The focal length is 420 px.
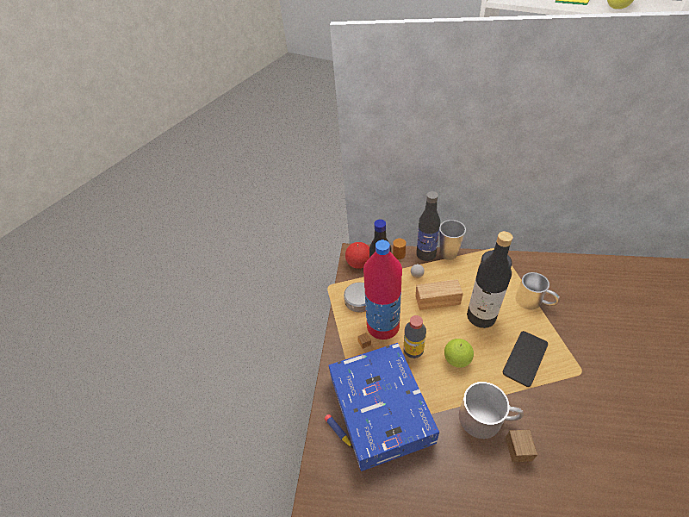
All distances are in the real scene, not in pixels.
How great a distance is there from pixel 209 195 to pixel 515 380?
2251 millimetres

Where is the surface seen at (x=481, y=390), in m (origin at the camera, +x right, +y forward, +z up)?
(0.307, 0.936, -0.296)

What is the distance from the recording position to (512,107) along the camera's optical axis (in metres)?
1.12

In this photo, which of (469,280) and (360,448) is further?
(469,280)

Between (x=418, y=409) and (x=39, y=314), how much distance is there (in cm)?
212.7

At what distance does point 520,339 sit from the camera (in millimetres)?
1058

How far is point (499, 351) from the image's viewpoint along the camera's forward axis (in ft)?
3.44

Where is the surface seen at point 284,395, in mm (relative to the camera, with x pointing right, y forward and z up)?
(-251, 1758, -573)

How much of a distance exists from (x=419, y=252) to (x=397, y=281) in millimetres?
345

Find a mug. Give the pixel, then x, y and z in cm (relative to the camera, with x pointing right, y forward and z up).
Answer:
(534,297), at (49.2, 108.4, -10.2)

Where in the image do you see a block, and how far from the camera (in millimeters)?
(438, 294), 1114 millimeters

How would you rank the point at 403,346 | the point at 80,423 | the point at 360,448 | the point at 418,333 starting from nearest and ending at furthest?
the point at 360,448, the point at 418,333, the point at 403,346, the point at 80,423

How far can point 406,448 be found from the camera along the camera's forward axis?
868mm

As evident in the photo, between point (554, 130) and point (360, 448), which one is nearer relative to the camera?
point (360, 448)

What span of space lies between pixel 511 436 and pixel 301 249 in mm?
1618

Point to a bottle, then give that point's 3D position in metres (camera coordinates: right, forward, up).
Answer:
(382,292), at (0.086, 0.945, -0.077)

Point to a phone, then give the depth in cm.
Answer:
(525, 358), 102.1 cm

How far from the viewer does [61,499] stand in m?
1.55

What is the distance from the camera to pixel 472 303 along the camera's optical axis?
106.4 centimetres

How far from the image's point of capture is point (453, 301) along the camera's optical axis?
1.13 meters

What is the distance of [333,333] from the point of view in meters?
1.12
